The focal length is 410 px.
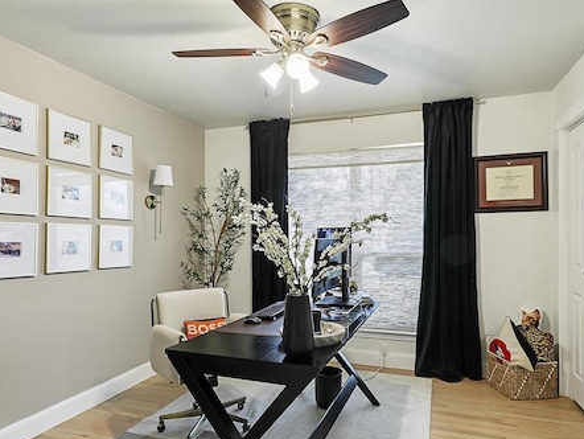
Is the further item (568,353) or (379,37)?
(568,353)

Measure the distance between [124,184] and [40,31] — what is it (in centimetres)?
132

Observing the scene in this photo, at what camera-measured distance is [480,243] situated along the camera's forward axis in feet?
11.9

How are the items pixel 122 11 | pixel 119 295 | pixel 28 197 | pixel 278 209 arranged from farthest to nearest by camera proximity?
pixel 278 209 → pixel 119 295 → pixel 28 197 → pixel 122 11

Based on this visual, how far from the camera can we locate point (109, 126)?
3402 mm

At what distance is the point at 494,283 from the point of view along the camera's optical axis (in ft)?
11.7

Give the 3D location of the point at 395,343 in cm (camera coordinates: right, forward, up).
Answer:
(101, 389, -120)

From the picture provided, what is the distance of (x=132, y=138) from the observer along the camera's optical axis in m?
3.64

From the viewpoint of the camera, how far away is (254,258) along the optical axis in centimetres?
434

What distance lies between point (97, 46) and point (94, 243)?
1427mm

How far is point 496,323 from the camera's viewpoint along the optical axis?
3.55m

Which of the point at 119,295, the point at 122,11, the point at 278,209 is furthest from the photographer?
the point at 278,209

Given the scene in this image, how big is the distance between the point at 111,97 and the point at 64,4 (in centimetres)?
125

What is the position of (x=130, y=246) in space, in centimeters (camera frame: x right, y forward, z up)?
(-139, 357, -24)

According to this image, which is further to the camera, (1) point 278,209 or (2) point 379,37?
(1) point 278,209

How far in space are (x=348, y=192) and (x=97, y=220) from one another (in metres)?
2.29

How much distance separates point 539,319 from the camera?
11.0 ft

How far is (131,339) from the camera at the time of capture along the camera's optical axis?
3546 mm

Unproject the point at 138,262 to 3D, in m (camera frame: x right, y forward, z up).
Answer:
(-1.36, 3.67, -0.39)

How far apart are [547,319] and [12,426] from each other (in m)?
4.03

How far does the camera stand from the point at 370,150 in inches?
159

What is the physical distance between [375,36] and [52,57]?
7.13ft
